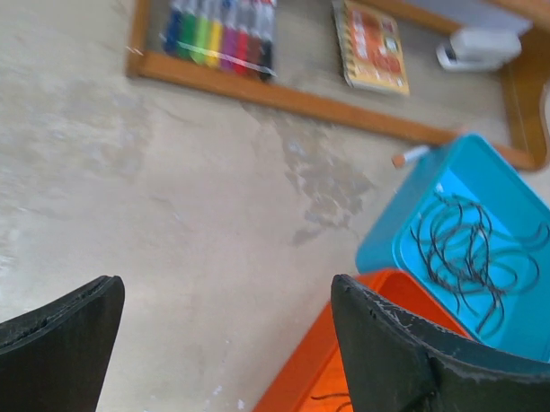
Which is more near to the fingers, the orange tray at (297, 406) or the blue tray at (463, 170)?
A) the orange tray
B) the blue tray
A) the orange tray
